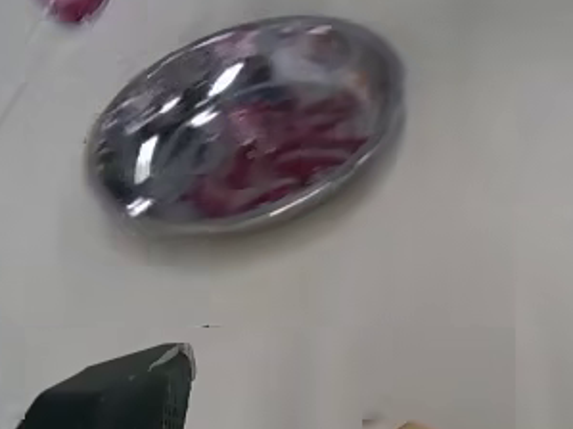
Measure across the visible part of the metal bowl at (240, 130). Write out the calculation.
Physical size ≈ 13.3 cm
Endpoints: (101, 194), (398, 59)
Size in pixels = √((398 − 101)² + (194 − 59)²) = 326 px
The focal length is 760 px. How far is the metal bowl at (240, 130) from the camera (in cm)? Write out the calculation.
Distance from the camera = focal length × physical size / size in pixels = 760 × 13.3 / 326 = 31.0 cm
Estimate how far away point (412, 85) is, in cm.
34.4
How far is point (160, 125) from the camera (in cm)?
34.1
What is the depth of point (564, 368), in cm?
23.7
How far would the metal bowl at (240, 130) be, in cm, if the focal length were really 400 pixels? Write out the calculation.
Distance from the camera = focal length × physical size / size in pixels = 400 × 13.3 / 326 = 16.3 cm
